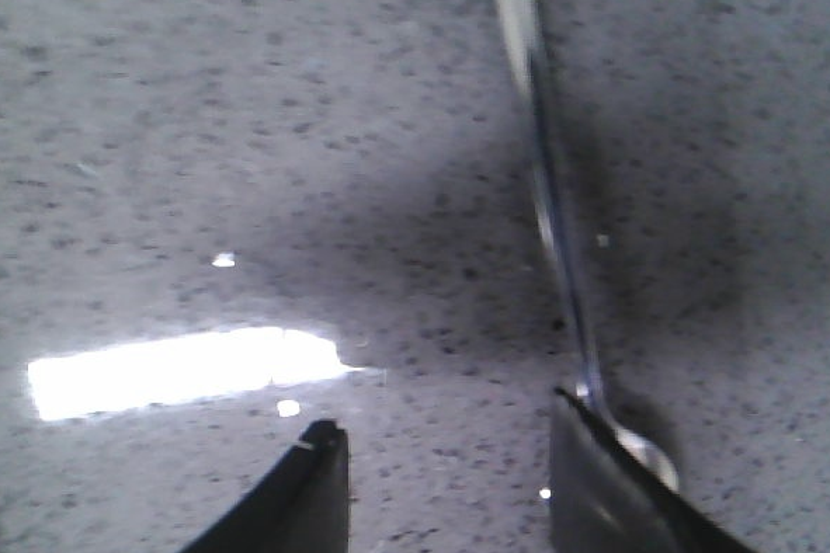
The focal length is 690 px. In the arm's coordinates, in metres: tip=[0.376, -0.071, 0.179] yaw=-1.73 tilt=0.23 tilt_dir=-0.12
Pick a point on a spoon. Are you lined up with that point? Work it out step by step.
Spoon: pixel (535, 90)
Going straight down, the gripper lands at: (456, 366)
Error right in the picture ~ 0.021 m
Error up in the picture ~ 0.069 m
Picture right, in the arm's axes = (cos(yaw), sin(yaw)) = (cos(-1.73), sin(-1.73)) = (-0.159, -0.987)
Picture up, in the arm's axes = (-sin(yaw), cos(yaw)) = (0.987, -0.159)
Move = error right * picture right + error up * picture up = 0.021 * (-0.159, -0.987) + 0.069 * (0.987, -0.159) = (0.065, -0.032) m
New position = tip + move = (0.376, -0.071) + (0.065, -0.032) = (0.441, -0.103) m
Length of the move = sqrt(0.065**2 + (-0.032)**2) = 0.072 m
Lined up (within 0.02 m)? 0.072 >= 0.02, so no
